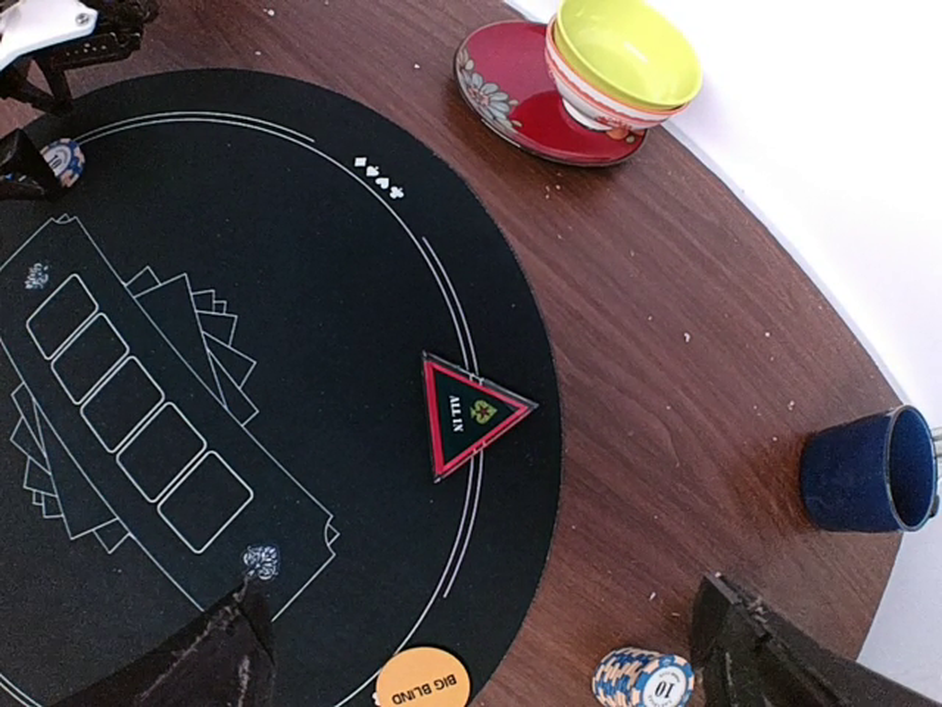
the bowl at <621, 59> side relative to gripper (left/right) - Right.
lens-to-bowl at <621, 59> distance - 323 mm.
